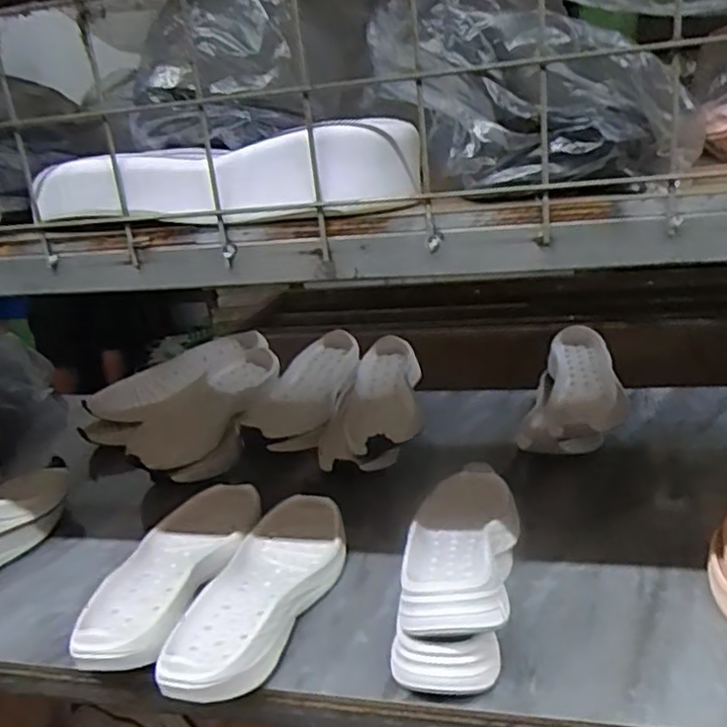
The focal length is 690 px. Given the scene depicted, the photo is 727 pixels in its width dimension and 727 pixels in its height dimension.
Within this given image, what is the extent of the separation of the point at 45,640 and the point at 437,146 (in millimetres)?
594

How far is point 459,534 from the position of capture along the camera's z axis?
26.64 inches

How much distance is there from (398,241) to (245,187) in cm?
10.4

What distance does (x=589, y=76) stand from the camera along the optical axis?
377mm

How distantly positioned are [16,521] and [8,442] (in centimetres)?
38.8

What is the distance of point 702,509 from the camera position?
0.828 metres

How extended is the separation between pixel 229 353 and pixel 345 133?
0.845 m

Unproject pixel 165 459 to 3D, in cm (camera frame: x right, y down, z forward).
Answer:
(-30.2, 14.7, 105.6)

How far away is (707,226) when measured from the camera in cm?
38.3

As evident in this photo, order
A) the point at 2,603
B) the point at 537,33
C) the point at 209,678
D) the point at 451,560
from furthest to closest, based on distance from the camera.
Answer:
the point at 2,603 → the point at 451,560 → the point at 209,678 → the point at 537,33

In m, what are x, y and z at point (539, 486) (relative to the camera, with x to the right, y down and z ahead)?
(0.231, 0.161, 0.905)

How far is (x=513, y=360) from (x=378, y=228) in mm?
1372

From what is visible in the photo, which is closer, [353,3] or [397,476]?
[353,3]

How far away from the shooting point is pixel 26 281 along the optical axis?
50.6cm

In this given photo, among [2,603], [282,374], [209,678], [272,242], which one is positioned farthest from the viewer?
[282,374]

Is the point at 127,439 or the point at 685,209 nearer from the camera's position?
the point at 685,209

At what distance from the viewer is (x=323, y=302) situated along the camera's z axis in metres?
2.497

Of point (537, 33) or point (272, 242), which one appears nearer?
point (537, 33)

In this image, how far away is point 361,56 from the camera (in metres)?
0.595

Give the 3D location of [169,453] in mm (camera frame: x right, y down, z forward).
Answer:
(-297, 138, 1058)

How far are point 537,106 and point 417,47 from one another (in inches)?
3.13

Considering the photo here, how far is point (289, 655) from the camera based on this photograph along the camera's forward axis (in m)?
0.627

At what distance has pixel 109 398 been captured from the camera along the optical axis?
120.3 cm
